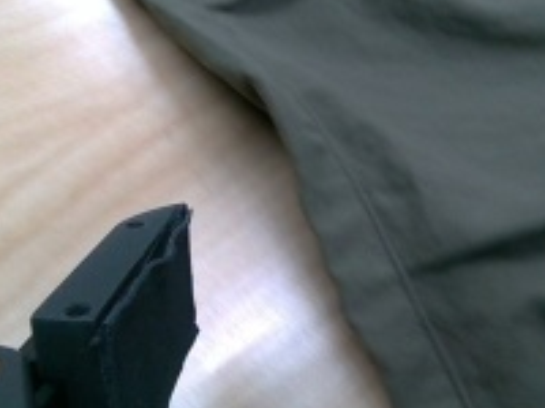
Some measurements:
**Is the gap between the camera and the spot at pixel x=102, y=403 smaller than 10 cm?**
Yes

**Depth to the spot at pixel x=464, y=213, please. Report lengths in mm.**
127 mm

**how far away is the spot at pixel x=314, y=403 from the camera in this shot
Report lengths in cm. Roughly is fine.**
13 cm

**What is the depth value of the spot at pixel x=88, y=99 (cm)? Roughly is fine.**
17 cm

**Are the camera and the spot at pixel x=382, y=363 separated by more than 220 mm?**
No

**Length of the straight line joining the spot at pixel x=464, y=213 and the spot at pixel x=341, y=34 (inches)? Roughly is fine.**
3 in

